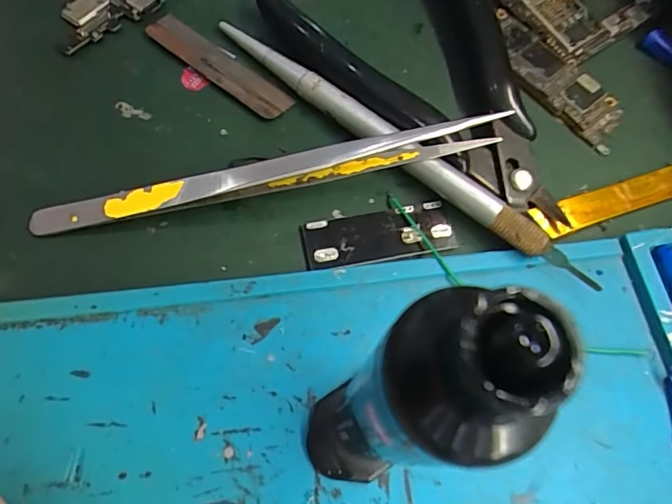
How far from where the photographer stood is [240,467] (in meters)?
0.114

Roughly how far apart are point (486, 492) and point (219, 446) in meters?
0.065

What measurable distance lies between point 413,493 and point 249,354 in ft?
0.172

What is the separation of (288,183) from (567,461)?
102mm

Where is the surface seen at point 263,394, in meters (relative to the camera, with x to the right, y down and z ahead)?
(-0.018, 0.036, 0.121)

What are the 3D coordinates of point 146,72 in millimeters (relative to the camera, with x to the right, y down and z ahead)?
(-64, -61, 161)

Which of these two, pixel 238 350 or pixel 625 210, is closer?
pixel 238 350

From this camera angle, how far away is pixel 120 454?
11.3cm

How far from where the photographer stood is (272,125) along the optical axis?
0.506ft

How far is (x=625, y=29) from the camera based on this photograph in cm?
17.8

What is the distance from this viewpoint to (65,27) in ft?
0.540

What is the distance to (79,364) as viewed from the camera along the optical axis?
0.120 meters

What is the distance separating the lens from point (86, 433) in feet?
0.375

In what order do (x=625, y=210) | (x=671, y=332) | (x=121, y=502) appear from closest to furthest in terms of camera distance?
1. (x=121, y=502)
2. (x=671, y=332)
3. (x=625, y=210)

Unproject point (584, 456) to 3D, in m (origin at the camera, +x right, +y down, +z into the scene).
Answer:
(0.062, 0.051, 0.120)

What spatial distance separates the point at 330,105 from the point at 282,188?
0.034 meters

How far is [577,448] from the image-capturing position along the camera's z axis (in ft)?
0.396

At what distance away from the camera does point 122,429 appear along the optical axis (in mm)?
115

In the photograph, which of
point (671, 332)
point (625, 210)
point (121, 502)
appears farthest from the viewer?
point (625, 210)

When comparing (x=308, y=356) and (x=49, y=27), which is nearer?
(x=308, y=356)

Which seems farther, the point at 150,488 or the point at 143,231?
the point at 143,231

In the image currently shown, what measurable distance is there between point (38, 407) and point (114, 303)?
29mm
